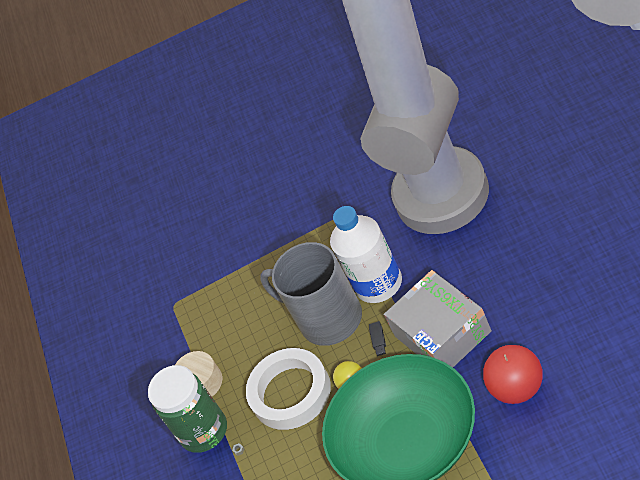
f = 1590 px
Give an estimate of the distance between the bottle at column 364, row 256 and the bowl at column 399, row 420. No need to be exact. -> 0.2 metres
How far away does the spot at pixel column 274, row 428 sit from the point where this was shot? No need to be exact. -> 2.0 metres
What's the distance from my viewpoint to the bottle at column 364, row 256? No need to be exact. -> 2.0 metres
Which of the bowl at column 399, row 420 and the spot at pixel column 24, row 219 is at the front, depth-wise? -> the bowl at column 399, row 420
What depth would a depth sensor at the camera report for the jar at column 187, row 408? No need to be exact. -> 2.0 metres
How much distance lies between the spot at pixel column 24, row 219 and the jar at column 187, row 408, point to point? No need to be exact. -> 0.6 metres
Would the spot at pixel column 386, row 81 be more than 1 metre from the camera in this shot? -> yes
Quick one: depth of the spot at pixel column 510, row 1? No need to be exact. -> 2.4 metres
